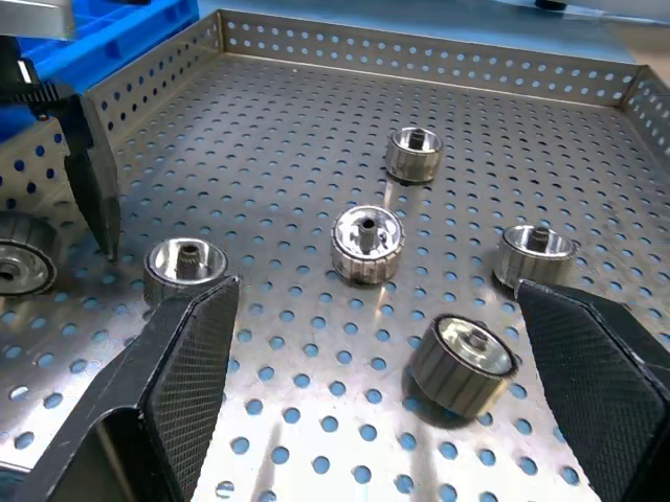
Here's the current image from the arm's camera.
depth check: the spot at 350,26 beyond the spot at 29,458?
yes
how far apart the spot at 350,26 and the spot at 43,352
Roughly is fine. Tell me briefly.
My estimate is 38 centimetres.
Under 7.8 centimetres from the camera, the spot at 43,352?
no
